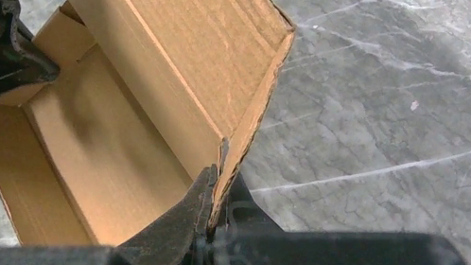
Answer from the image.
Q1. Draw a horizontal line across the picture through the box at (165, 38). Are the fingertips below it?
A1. Yes.

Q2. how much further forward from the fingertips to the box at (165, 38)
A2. It's 1.3 inches.

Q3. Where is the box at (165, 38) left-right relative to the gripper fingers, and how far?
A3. That's 0.8 inches to the left.

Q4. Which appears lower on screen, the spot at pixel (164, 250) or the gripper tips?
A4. The spot at pixel (164, 250) is lower in the image.

